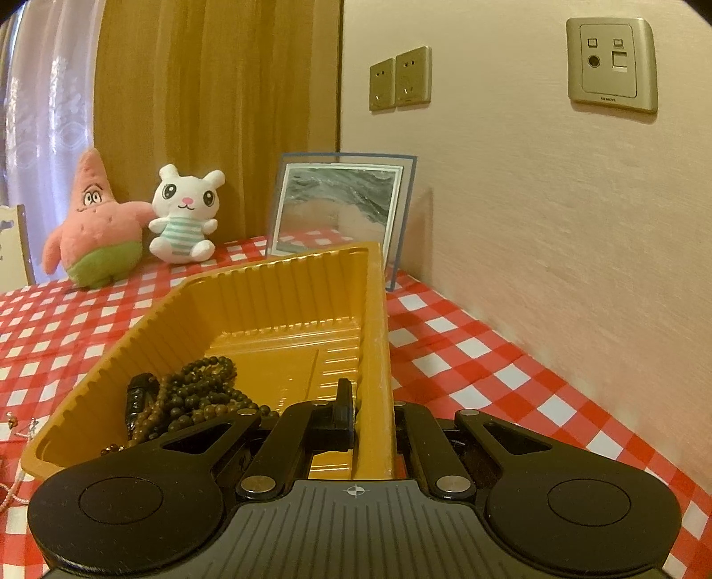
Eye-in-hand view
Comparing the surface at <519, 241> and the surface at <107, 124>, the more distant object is the surface at <107, 124>.
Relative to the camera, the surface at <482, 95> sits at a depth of 287mm.
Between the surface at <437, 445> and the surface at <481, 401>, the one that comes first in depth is the surface at <437, 445>.
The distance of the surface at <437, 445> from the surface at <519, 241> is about 282mm.
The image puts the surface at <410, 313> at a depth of 374mm.
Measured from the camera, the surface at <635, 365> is 194mm away.
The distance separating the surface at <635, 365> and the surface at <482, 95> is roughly 302mm.
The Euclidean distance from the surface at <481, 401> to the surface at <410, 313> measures 149mm.
